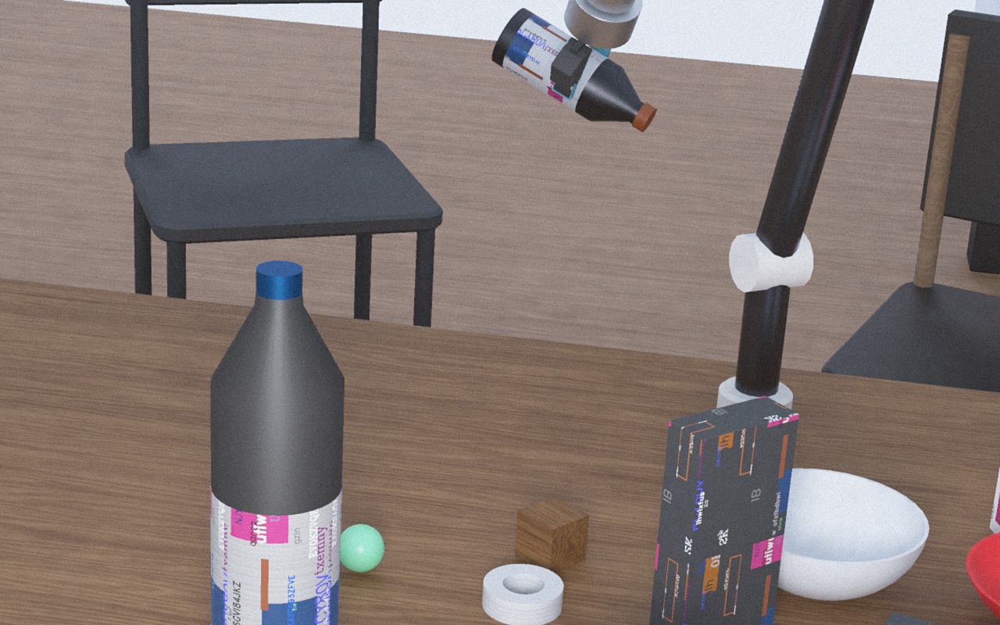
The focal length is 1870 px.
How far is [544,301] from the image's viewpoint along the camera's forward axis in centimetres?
379.7

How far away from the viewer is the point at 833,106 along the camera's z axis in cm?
160.5

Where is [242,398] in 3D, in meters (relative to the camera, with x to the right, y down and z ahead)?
(-0.165, 0.055, 1.199)

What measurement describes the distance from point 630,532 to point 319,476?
16.11 inches

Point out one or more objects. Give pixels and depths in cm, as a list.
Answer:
- bottle (276, 464): 121.0 cm
- ball (361, 548): 145.2 cm

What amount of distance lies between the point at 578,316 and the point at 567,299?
0.094m

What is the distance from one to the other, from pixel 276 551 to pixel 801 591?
436 mm

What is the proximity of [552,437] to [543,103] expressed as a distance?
3576 millimetres

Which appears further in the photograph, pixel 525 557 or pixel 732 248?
pixel 732 248

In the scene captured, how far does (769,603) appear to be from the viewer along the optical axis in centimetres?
141.9

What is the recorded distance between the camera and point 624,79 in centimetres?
202.8

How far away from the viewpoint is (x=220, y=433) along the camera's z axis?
121.9cm

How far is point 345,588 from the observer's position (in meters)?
1.447

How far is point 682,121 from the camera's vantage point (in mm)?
5134

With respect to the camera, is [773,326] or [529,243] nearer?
[773,326]

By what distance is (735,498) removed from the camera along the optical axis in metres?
1.355

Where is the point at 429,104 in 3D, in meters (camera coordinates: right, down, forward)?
(-0.195, -0.573, 5.155)

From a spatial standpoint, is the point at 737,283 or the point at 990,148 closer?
the point at 737,283
